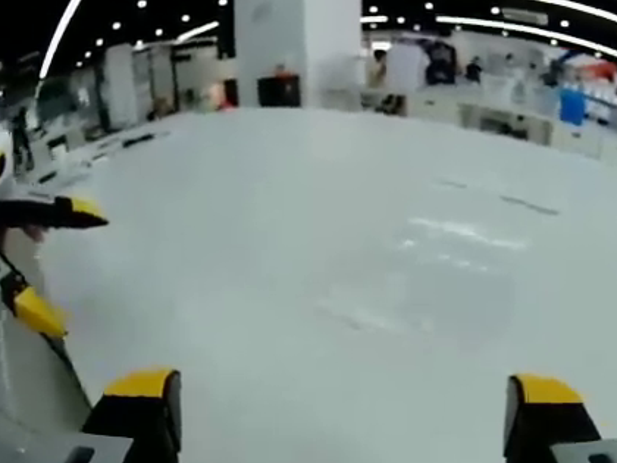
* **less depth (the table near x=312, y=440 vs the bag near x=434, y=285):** The table.
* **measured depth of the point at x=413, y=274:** 12 inches.
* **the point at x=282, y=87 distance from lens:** 86 inches.
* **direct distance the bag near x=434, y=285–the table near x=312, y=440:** 7 inches.
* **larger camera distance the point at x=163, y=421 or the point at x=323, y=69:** The point at x=323, y=69.
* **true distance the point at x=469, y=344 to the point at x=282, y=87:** 91 inches.
